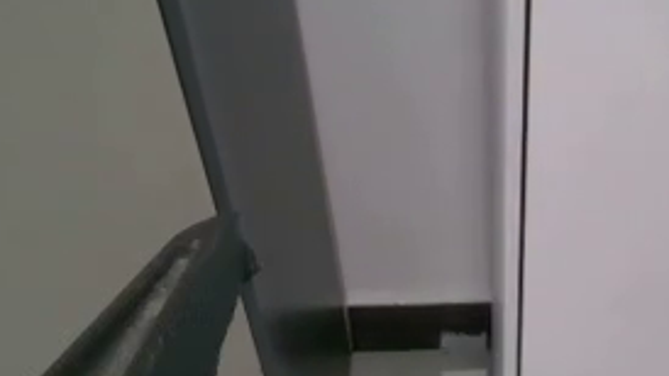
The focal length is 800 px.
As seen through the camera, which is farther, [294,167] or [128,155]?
[294,167]

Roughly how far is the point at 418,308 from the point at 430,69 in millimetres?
302

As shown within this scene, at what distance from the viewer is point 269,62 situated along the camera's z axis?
0.652 meters

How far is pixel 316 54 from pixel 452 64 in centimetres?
12.7

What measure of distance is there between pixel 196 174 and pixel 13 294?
175 millimetres

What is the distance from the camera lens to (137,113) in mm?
514

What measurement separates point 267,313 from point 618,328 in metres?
0.263

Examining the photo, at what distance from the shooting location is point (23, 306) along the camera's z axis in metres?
0.612

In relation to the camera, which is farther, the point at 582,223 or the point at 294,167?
the point at 294,167

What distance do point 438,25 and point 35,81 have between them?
1.187 ft

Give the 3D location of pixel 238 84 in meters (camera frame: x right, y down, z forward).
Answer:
(-0.061, -0.068, 0.565)

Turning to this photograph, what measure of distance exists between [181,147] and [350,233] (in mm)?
384

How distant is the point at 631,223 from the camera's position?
1.679 feet

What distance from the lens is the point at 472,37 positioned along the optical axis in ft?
2.436

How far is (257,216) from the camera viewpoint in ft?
1.936

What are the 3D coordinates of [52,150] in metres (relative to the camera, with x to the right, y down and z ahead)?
(-0.169, -0.021, 0.535)

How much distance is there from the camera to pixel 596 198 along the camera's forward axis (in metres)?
0.505

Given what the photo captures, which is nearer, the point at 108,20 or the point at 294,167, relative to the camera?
the point at 108,20

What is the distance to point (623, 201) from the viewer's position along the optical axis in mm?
504

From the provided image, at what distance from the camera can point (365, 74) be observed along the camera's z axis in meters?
0.778

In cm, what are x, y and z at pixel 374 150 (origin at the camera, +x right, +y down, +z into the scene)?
(4.3, -3.7, 82.0)
